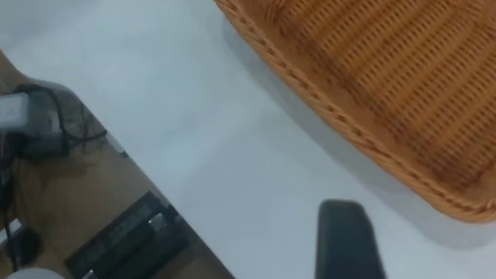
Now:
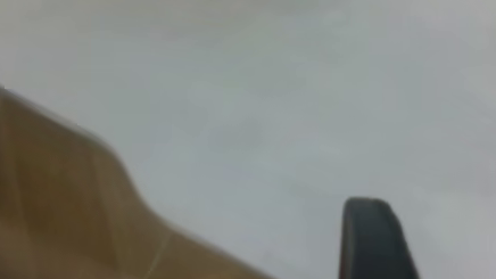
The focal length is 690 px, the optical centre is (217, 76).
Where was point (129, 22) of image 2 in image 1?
hidden
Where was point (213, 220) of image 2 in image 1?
out of view
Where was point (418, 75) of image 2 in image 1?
out of view
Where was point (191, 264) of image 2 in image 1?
out of view
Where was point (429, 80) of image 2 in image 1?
out of view
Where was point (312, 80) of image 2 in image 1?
out of view
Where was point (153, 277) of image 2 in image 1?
out of view
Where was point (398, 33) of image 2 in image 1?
out of view
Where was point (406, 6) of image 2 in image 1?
out of view
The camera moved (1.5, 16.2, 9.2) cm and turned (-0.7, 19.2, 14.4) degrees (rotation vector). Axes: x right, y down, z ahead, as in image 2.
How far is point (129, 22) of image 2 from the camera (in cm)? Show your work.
Match in image 1: hidden, so can't triangulate
Depth by eye ≈ 45.4 cm
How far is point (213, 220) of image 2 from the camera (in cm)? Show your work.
Match in image 1: out of view, so can't triangulate
Depth by eye ≈ 40.9 cm
